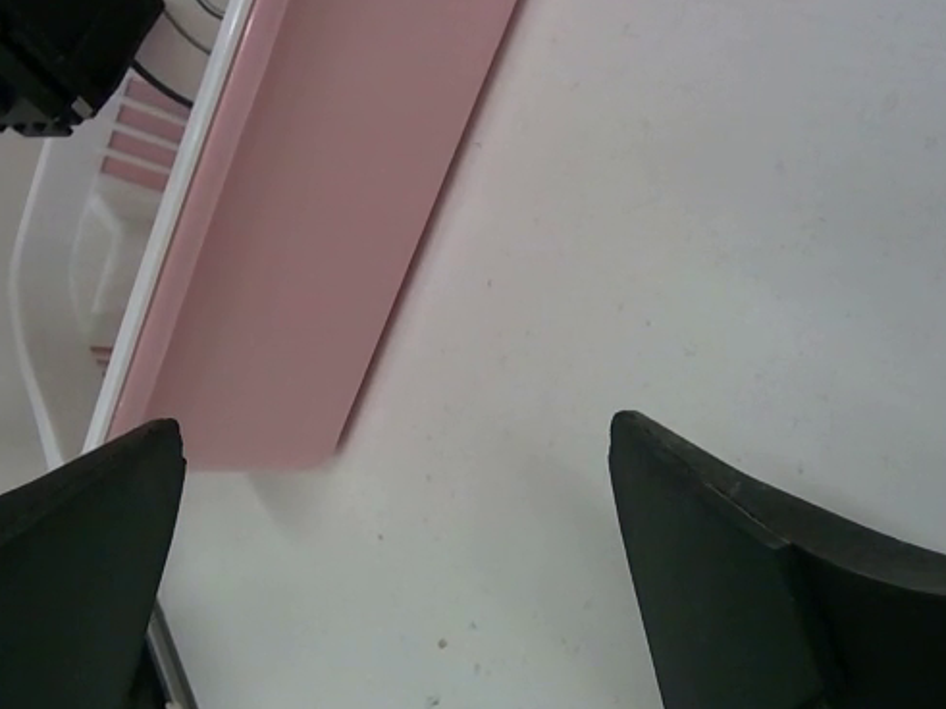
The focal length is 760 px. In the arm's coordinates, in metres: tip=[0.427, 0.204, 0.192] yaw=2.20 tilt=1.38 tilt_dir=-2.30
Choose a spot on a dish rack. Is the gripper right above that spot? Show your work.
Dish rack: at (214, 255)
Spot straight below the gripper: (772, 516)
Offset right in the image ≈ -0.170 m
Offset up in the image ≈ 0.125 m
Image right, in the arm's axes = (cos(yaw), sin(yaw)) = (cos(2.20), sin(2.20)) = (-0.589, 0.808)
Image up, in the arm's axes = (-sin(yaw), cos(yaw)) = (-0.808, -0.589)
Move = offset right · image right + offset up · image up = -0.170 · (-0.589, 0.808) + 0.125 · (-0.808, -0.589) = (-0.001, -0.211) m
New position = tip + move = (0.427, 0.204) + (-0.001, -0.211) = (0.426, -0.007) m
Length of the move = √((-0.001)² + (-0.211)²) = 0.211 m
Lined up (within 0.02 m)? 0.211 ≥ 0.02, so no
